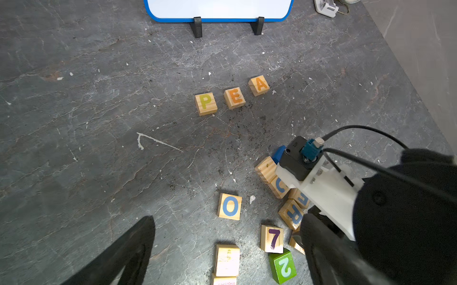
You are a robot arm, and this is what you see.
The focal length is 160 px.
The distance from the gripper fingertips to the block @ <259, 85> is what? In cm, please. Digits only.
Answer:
25.4
